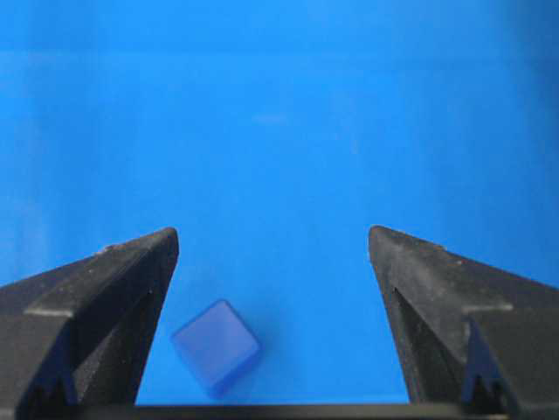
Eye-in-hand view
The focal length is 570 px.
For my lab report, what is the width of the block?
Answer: 4.0 centimetres
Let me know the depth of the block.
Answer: 32.7 centimetres
